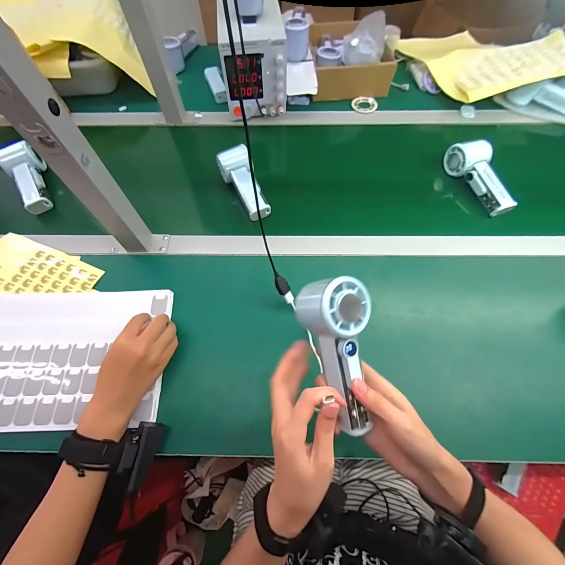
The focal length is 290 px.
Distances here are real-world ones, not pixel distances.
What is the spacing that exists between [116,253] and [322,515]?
0.487 meters

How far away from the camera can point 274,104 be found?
0.633m

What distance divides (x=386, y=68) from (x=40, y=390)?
88.7 centimetres

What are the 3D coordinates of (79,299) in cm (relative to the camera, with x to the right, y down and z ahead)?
(-32.6, 2.7, 45.5)

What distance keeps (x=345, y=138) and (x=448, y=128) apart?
0.840 feet

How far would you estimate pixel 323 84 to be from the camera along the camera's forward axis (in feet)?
2.167

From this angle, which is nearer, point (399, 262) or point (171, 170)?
point (399, 262)

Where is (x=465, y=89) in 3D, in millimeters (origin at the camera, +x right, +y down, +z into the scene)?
(399, -422, 632)

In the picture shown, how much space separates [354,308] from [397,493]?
39.4 centimetres

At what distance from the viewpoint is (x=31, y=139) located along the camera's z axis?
0.966ft

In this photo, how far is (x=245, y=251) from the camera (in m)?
0.505

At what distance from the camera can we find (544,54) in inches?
25.57

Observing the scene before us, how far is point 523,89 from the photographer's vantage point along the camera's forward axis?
2.169 feet

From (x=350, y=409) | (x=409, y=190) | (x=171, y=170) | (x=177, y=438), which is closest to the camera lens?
(x=350, y=409)

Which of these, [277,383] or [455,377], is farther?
[455,377]

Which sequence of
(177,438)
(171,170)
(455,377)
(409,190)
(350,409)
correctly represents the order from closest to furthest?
(350,409) → (177,438) → (455,377) → (409,190) → (171,170)

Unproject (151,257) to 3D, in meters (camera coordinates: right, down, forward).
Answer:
(-0.227, -0.044, 0.493)

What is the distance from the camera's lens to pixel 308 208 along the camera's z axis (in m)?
0.957

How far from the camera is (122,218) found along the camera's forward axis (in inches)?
16.71

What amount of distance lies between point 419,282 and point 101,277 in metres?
0.526

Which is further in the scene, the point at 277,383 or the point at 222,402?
the point at 222,402

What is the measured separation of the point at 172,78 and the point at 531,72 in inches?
29.91

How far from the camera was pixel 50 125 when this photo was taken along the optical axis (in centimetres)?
28.8
